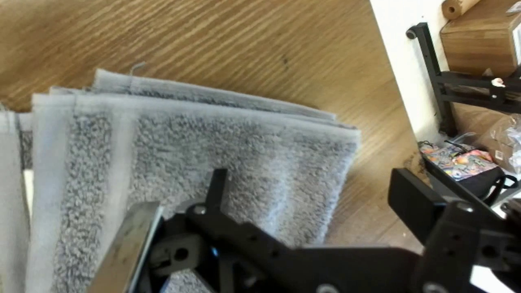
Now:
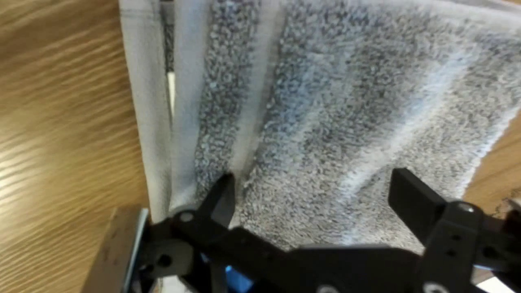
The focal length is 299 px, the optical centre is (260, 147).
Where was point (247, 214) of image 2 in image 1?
hidden
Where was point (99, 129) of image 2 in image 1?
out of view
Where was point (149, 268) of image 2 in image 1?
on the gripper
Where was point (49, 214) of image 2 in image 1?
out of view
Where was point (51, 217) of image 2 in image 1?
out of view
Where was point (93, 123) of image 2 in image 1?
out of view
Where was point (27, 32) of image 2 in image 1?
out of view
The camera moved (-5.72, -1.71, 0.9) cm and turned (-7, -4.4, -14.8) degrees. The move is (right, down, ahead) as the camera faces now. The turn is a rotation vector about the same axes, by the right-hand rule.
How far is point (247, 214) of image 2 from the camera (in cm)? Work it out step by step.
Match in image 1: hidden, so can't triangulate
Depth by eye ≈ 16.6 cm
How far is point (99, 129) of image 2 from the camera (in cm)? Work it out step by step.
Match in image 1: out of view, so can't triangulate
Depth by eye ≈ 13.0 cm
